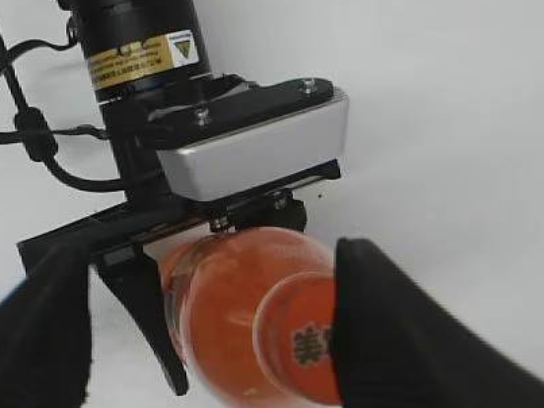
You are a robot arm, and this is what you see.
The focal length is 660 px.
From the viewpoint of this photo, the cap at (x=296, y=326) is 151 mm away.
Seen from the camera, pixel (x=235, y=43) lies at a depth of 408 mm.
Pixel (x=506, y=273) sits 424 mm from the camera.
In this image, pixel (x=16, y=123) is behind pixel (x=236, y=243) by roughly 119 mm.
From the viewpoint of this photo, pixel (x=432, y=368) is 82 mm away.
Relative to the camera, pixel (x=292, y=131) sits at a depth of 232 mm.
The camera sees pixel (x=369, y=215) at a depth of 412 mm.
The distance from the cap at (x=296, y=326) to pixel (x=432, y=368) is 70 mm.
